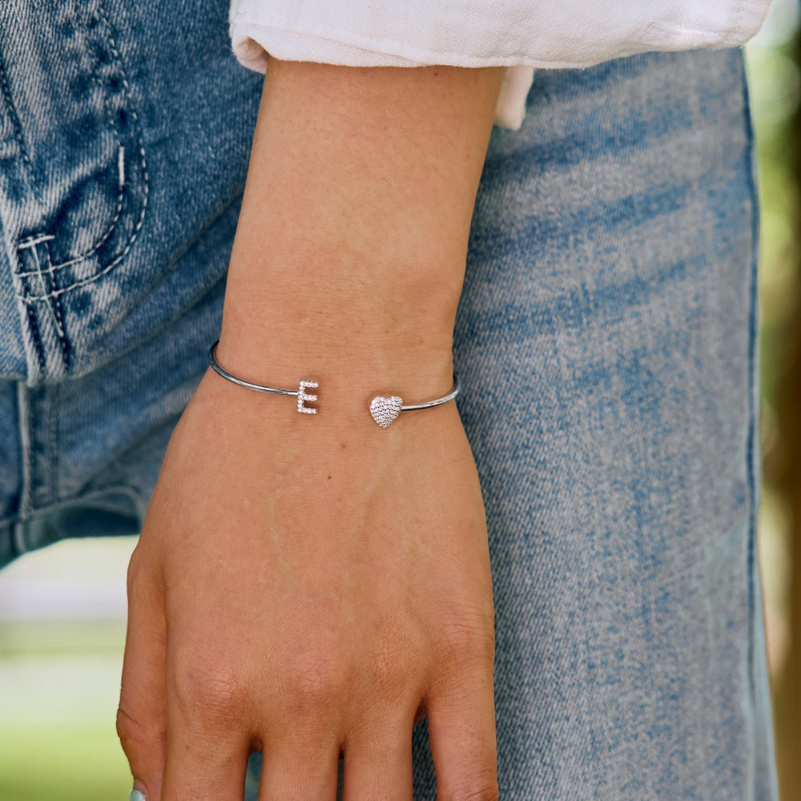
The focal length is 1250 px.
From the silver bangle bracelet at (376,404), how far is the spot at (312,667)? Roughly is fine. -> 0.06 metres
So how far away from us is the silver bangle bracelet at (376,404) in this picture? Roughly is fine. -> 0.30 metres
whether the spot at (563,213) is farther from the viewer than the spot at (312,667) -> yes
